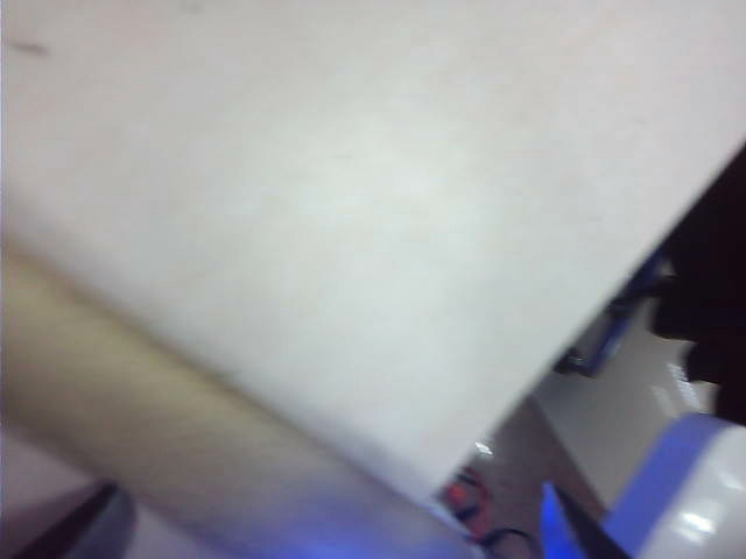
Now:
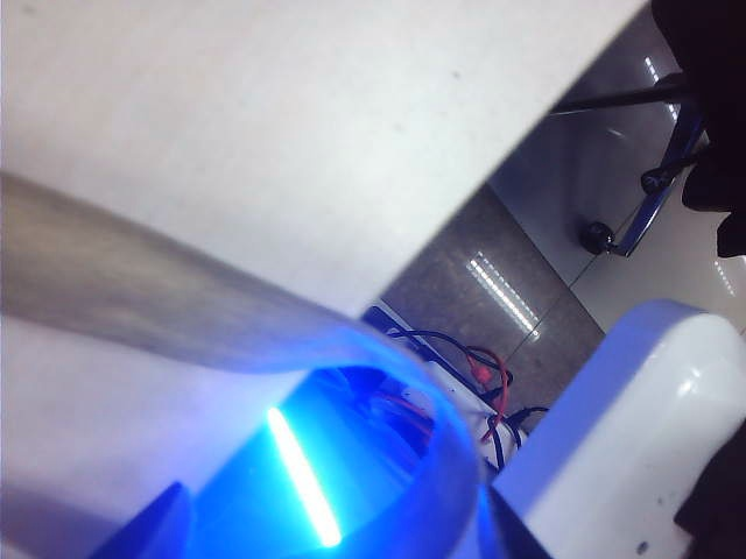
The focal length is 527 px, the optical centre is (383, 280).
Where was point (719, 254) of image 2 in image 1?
[688, 377]
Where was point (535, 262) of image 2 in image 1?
hidden
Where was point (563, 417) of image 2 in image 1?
[624, 520]
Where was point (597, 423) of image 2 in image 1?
[659, 525]
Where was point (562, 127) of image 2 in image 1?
hidden
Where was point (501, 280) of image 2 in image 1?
hidden
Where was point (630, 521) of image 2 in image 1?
out of view
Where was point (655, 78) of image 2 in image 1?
hidden
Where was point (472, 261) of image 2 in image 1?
hidden
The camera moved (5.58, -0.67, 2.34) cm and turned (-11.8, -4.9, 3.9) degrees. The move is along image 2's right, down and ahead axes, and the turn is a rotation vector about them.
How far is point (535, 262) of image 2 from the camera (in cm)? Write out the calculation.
Match in image 1: hidden, so can't triangulate
Depth by eye ~ 111.7 cm
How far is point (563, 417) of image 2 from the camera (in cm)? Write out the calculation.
Match in image 1: (624, 520)
Lens distortion: small
Corrected for the turn = (624, 520) rotated by (11.8, 4.9, -3.9) degrees = (675, 388)
Shift in x = 675 - 563 = 112 px
Pixels from centre = 675 - 383 = 292 px
Depth = (focal length * move right - pixels from centre * move ahead) / shift = (527 * 5.58 - 292 * 2.34) / 112 = (2940.66 - 683.28) / 112 = 2257.38 / 112 = 20.2 cm
